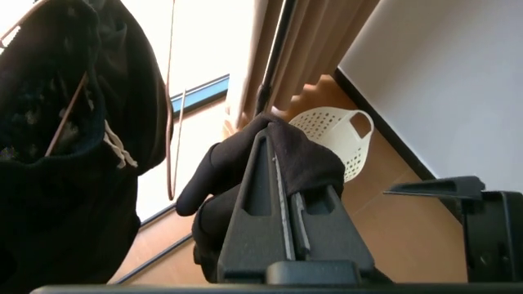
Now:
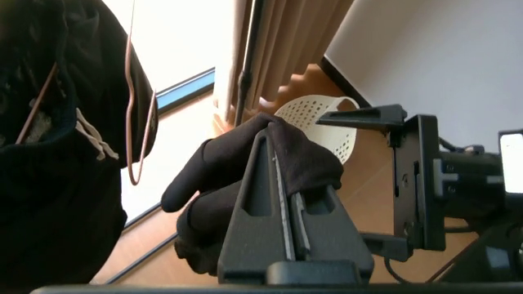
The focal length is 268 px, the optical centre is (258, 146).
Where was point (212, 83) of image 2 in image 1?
[225, 90]
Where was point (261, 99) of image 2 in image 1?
[273, 108]
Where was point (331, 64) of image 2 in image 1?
[344, 76]
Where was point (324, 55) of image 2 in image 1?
[338, 66]
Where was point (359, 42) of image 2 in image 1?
[373, 56]
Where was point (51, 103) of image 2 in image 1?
[80, 113]
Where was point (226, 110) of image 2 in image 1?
[238, 118]
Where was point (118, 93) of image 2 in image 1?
[137, 100]
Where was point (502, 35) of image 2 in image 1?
out of view
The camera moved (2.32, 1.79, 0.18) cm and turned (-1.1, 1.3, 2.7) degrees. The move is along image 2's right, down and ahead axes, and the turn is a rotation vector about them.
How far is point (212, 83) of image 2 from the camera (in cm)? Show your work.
Same point in image 1: (225, 90)
Lens distortion: small
Without the rotation = (225, 90) rotated by (1.1, -1.3, -2.7) degrees = (216, 86)
Disparity in x = 216 − 212 = 4 px, too small to triangulate
Depth ≈ 160.7 cm
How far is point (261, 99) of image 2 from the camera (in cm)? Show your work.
Same point in image 1: (273, 108)
Lens distortion: small
Without the rotation = (273, 108) rotated by (1.1, -1.3, -2.7) degrees = (265, 102)
Disparity in x = 265 − 261 = 4 px, too small to triangulate
Depth ≈ 168.5 cm
